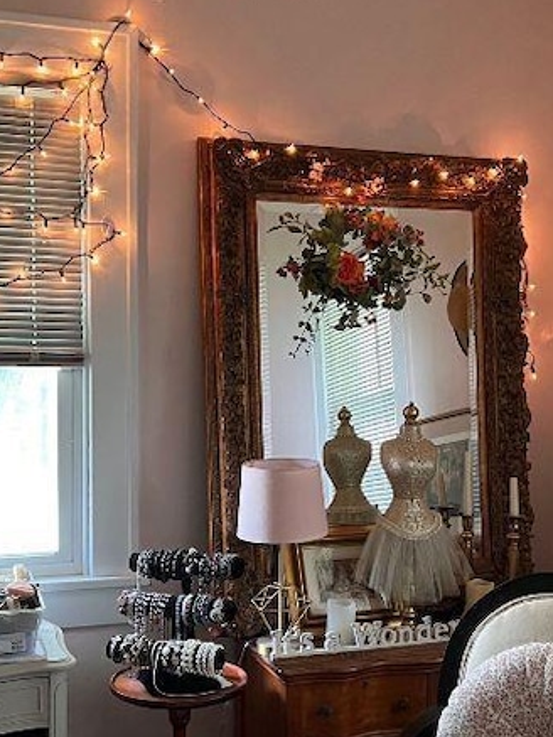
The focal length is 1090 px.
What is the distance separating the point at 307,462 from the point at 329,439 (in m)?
0.31

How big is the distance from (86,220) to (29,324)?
33 centimetres

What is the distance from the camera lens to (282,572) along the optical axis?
3.00 meters

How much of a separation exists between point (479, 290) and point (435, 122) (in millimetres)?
539

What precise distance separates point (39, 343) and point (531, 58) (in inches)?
71.0

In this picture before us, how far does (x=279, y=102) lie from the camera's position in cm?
323

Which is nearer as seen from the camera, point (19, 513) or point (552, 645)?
point (552, 645)

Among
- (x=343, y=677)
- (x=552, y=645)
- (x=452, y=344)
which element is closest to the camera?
(x=552, y=645)

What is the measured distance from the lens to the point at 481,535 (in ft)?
11.1

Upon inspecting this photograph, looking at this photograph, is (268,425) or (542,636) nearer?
(542,636)

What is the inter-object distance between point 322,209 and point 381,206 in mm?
198

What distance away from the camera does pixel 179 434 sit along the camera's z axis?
10.4ft

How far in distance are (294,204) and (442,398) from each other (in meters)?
0.74

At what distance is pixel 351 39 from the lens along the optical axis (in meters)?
3.30

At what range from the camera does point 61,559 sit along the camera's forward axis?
311cm

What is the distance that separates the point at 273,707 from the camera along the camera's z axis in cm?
284

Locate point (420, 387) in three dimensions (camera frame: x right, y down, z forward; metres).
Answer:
(0.44, 0.06, 3.29)

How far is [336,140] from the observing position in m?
3.29

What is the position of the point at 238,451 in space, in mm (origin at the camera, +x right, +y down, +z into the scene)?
(-107, 236, 3097)

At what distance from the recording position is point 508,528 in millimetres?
3394

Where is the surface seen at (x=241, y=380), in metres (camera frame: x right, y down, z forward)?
(-0.10, 0.03, 3.11)

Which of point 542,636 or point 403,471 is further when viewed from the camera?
point 403,471

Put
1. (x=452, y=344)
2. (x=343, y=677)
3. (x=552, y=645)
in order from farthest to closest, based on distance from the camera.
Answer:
(x=452, y=344) → (x=343, y=677) → (x=552, y=645)
